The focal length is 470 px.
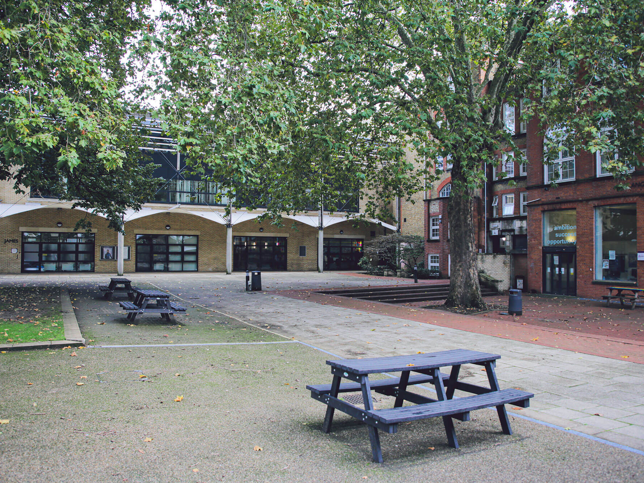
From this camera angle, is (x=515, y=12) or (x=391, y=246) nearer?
(x=515, y=12)

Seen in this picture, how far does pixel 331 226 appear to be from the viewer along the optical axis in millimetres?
37359

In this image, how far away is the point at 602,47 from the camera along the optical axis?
10.1m

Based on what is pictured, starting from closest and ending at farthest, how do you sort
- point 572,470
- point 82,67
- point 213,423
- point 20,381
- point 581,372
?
point 572,470 < point 213,423 < point 20,381 < point 581,372 < point 82,67

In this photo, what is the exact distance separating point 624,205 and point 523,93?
7.84m

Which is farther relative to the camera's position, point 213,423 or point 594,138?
point 594,138

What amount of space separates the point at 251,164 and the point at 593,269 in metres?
15.6

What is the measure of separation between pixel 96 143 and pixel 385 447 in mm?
7019

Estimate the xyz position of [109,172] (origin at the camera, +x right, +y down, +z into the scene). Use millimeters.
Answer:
(-7247, -2351, 16007)

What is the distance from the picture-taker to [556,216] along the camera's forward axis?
20427mm

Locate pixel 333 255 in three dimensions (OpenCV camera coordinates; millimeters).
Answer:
(952, 1121, 38174)

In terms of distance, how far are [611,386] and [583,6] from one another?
894cm

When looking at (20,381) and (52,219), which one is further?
(52,219)

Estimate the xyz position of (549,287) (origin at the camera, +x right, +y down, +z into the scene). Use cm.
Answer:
(983, 200, 2060)

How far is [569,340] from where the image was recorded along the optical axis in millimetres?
9029

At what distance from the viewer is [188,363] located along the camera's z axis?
658 centimetres

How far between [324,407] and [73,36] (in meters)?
7.39

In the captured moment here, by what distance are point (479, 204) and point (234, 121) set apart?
20.4 meters

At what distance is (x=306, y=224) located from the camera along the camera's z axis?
3511 cm

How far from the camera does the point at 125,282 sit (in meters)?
15.2

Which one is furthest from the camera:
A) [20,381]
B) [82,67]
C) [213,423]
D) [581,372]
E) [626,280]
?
[626,280]

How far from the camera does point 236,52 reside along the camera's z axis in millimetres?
10271

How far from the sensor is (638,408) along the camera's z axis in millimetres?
5013
